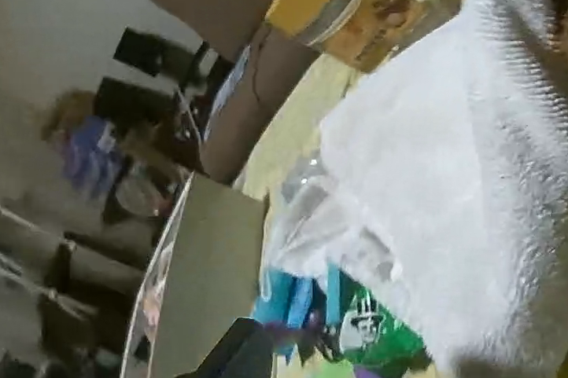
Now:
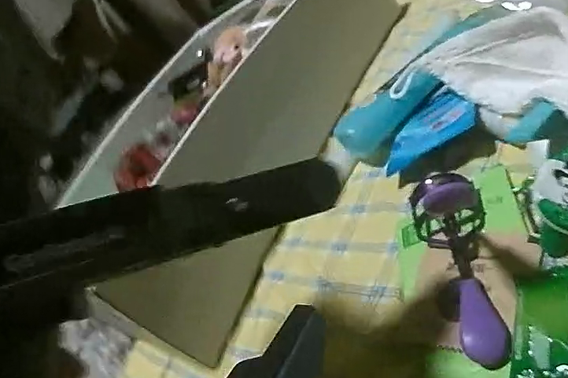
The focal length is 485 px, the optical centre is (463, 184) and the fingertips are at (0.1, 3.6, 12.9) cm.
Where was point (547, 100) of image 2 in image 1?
[332, 262]
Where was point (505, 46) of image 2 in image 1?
[307, 221]
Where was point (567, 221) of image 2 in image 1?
[371, 357]
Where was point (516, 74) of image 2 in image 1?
[324, 239]
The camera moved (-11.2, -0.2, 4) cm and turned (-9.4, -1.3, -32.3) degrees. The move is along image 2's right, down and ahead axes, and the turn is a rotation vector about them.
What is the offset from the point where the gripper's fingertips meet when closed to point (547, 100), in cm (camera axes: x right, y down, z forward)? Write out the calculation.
Match in image 1: (332, 262)
Lens distortion: small
Corrected for the turn = (332, 262) rotated by (9.4, 1.3, 32.3) degrees = (344, 107)
Disparity in x = 344 − 547 = -203 px
Pixels from centre = 344 − 463 = -119 px
Depth = (focal length × move right − pixels from centre × move ahead) ÷ disparity = (485 × (-11.2) − (-119) × 4) ÷ (-203) = (-5432 − (-476)) ÷ (-203) = -4956 ÷ (-203) = 24.4 cm
Right of the camera = (x − centre x) × depth ÷ focal length = (547 − 463) × 24.4 ÷ 485 = 4.2 cm
Down from the camera = (y − centre y) × depth ÷ focal length = (100 − 184) × 24.4 ÷ 485 = -4.2 cm
Offset = (right, down, depth) − fingertips = (4.2, -4.2, 24.4) − (0.1, 3.6, 12.9) = (4.1, -7.8, 11.5) cm
Would closing now pinch that exact spot? no
